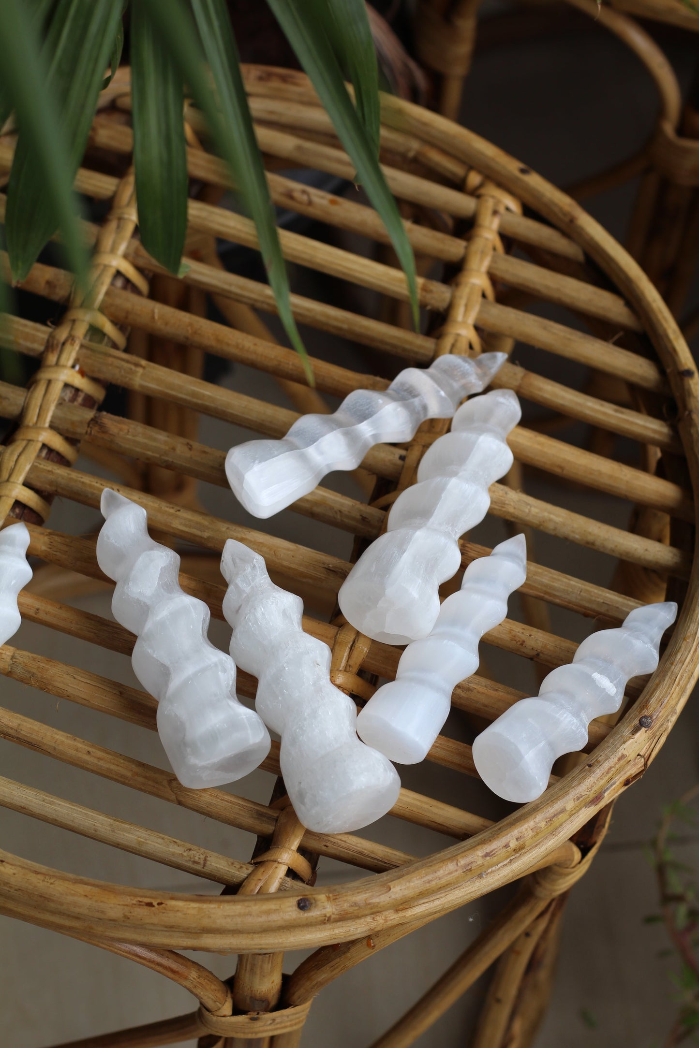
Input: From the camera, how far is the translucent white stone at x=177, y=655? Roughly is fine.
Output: 50 cm
